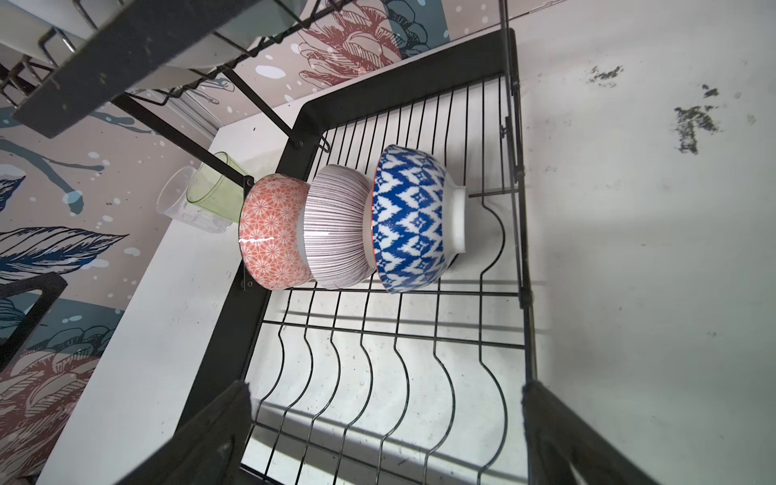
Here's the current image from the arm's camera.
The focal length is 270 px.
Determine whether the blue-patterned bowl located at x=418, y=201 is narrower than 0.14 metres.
Yep.

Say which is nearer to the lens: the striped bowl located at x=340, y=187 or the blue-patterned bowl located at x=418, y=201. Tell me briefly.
The blue-patterned bowl is nearer the lens.

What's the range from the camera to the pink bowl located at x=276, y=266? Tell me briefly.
The depth is 0.251 metres.

